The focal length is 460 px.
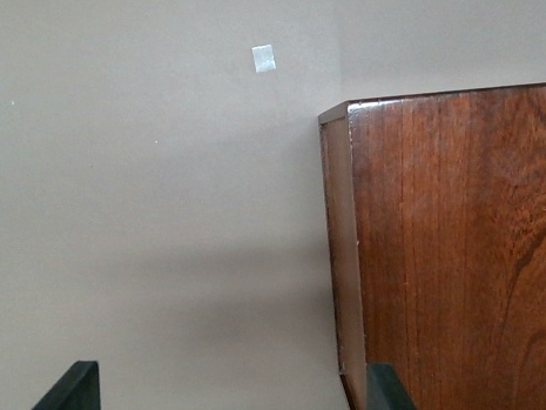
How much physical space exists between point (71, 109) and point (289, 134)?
26.9cm

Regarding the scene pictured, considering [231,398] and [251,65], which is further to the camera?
[231,398]

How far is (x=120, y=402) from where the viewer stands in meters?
0.600

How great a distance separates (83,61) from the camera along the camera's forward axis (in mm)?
541

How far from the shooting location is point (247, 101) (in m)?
0.553

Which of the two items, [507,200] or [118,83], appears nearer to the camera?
[507,200]

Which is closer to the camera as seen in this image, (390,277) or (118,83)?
(390,277)

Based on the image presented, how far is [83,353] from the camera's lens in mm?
590

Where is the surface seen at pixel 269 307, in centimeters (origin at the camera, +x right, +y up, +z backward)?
(-0.5, -13.2, -58.7)

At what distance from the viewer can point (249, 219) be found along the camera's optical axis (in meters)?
0.571

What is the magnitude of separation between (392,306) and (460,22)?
0.370 m

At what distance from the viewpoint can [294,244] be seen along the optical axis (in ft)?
1.893

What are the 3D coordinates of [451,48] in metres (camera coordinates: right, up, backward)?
(0.216, 0.189, -0.551)

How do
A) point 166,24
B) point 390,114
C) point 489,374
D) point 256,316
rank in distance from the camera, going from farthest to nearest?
1. point 256,316
2. point 166,24
3. point 489,374
4. point 390,114

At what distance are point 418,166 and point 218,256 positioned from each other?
0.299 metres

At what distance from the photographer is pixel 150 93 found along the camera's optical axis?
21.58 inches

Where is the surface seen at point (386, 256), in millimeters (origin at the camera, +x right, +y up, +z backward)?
(92, -42, -369)

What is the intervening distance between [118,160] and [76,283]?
0.553ft

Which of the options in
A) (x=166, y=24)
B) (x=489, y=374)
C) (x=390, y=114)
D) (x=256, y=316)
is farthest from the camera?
(x=256, y=316)

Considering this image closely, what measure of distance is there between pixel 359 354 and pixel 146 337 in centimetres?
30.5

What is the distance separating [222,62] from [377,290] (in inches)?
13.01

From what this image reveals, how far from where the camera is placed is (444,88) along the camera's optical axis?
55.7cm

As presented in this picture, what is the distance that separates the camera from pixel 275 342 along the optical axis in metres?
0.594
